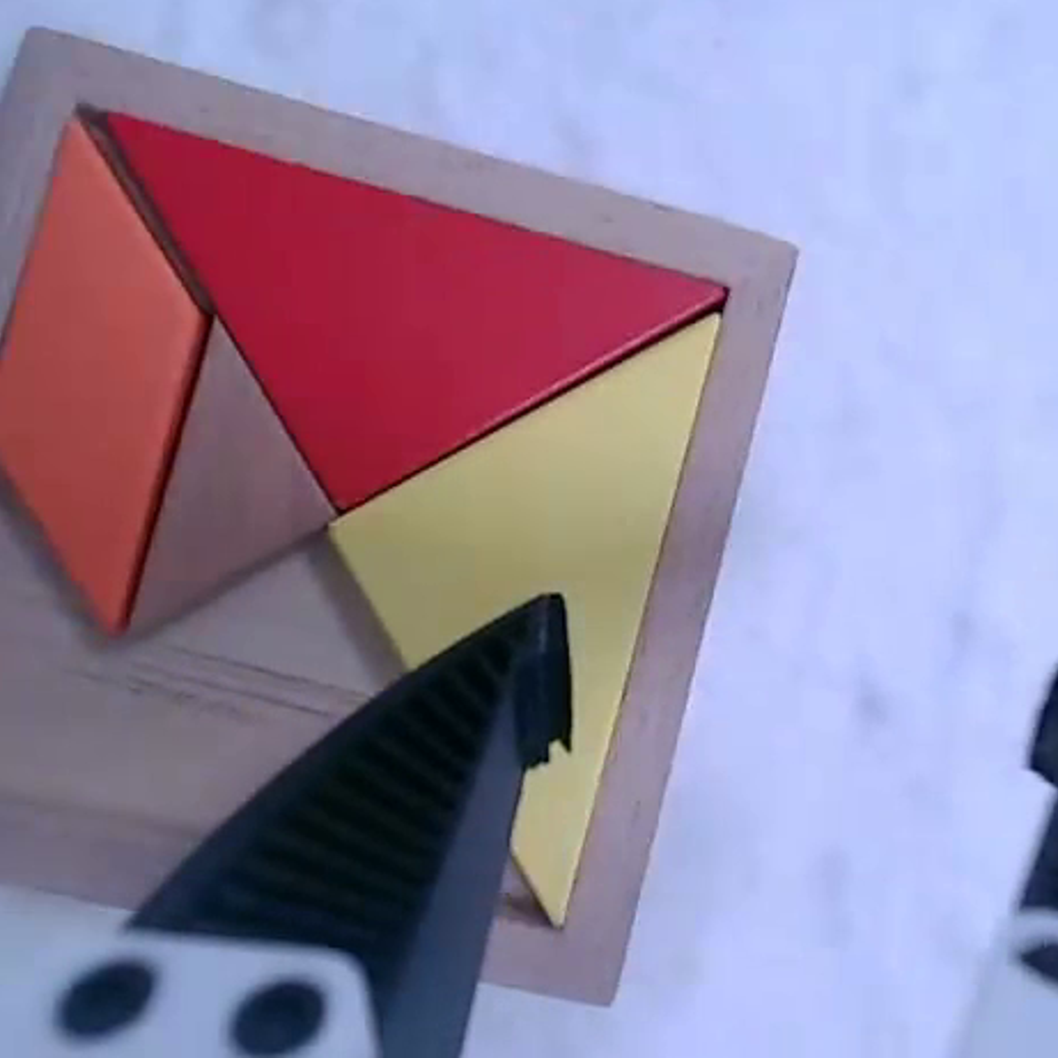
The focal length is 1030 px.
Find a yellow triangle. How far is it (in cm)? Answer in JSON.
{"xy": [558, 506], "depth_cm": 15.5}
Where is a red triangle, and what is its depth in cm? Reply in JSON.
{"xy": [400, 324], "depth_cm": 15.5}
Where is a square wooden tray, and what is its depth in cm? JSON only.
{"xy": [63, 758], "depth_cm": 15.2}
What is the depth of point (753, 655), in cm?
16.5
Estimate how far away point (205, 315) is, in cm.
15.3
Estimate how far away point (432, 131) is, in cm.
16.6
